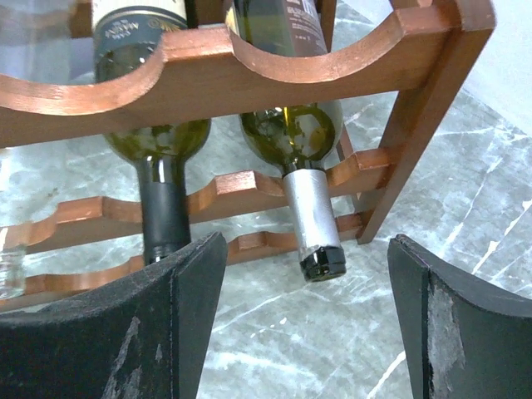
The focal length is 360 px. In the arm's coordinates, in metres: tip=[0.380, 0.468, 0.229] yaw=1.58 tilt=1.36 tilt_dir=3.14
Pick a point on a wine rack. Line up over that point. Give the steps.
Wine rack: at (413, 58)
Where the gripper would land: (298, 326)
Error right in the image ≈ 0.046 m
Error up in the image ≈ 0.079 m
Image right, in the arm's axes = (cos(yaw), sin(yaw)) = (cos(1.58), sin(1.58)) = (-0.009, 1.000)
Image up, in the arm's axes = (-sin(yaw), cos(yaw)) = (-1.000, -0.009)
Move = error right · image right + error up · image up = 0.046 · (-0.009, 1.000) + 0.079 · (-1.000, -0.009) = (-0.079, 0.045) m
Goal = tip + move = (0.380, 0.468) + (-0.079, 0.045) = (0.301, 0.513) m
Length of the move = √((-0.079)² + 0.045²) = 0.091 m
Lined up already (within 0.02 m)? 0.091 ≥ 0.02, so no
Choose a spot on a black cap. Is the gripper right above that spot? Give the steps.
Black cap: at (322, 265)
Where the gripper would land: (298, 326)
Error right in the image ≈ 0.012 m
Error up in the image ≈ 0.013 m
Image right, in the arm's axes = (cos(yaw), sin(yaw)) = (cos(1.58), sin(1.58)) = (-0.009, 1.000)
Image up, in the arm's axes = (-sin(yaw), cos(yaw)) = (-1.000, -0.009)
Move = error right · image right + error up · image up = 0.012 · (-0.009, 1.000) + 0.013 · (-1.000, -0.009) = (-0.013, 0.012) m
Goal = tip + move = (0.380, 0.468) + (-0.013, 0.012) = (0.367, 0.480) m
Length of the move = √((-0.013)² + 0.012²) = 0.018 m
Lined up (within 0.02 m)? 0.018 < 0.02, so yes
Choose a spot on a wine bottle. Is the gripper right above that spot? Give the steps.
Wine bottle: at (131, 22)
Where the gripper would land: (298, 326)
Error right in the image ≈ -0.118 m
Error up in the image ≈ 0.157 m
Image right, in the arm's axes = (cos(yaw), sin(yaw)) = (cos(1.58), sin(1.58)) = (-0.009, 1.000)
Image up, in the arm's axes = (-sin(yaw), cos(yaw)) = (-1.000, -0.009)
Move = error right · image right + error up · image up = -0.118 · (-0.009, 1.000) + 0.157 · (-1.000, -0.009) = (-0.156, -0.119) m
Goal = tip + move = (0.380, 0.468) + (-0.156, -0.119) = (0.224, 0.349) m
Length of the move = √((-0.156)² + (-0.119)²) = 0.196 m
Lined up (within 0.02 m)? 0.196 ≥ 0.02, so no
